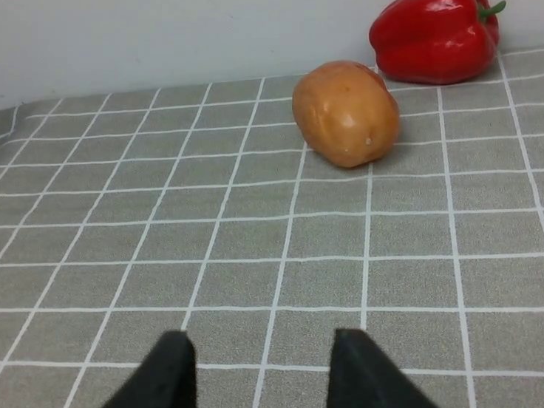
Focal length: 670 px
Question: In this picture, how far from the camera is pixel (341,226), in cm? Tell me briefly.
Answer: Looking through the camera, pixel (341,226) is about 39.3cm away.

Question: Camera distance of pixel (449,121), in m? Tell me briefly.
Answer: From the viewpoint of this photo, pixel (449,121) is 0.467m away.

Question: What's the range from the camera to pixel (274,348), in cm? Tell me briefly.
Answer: Looking through the camera, pixel (274,348) is about 32.5cm away.

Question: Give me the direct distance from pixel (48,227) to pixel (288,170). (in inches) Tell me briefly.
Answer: The estimated distance from pixel (288,170) to pixel (48,227) is 6.5in.

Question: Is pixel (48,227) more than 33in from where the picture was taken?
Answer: No.

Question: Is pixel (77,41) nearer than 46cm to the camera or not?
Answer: No.

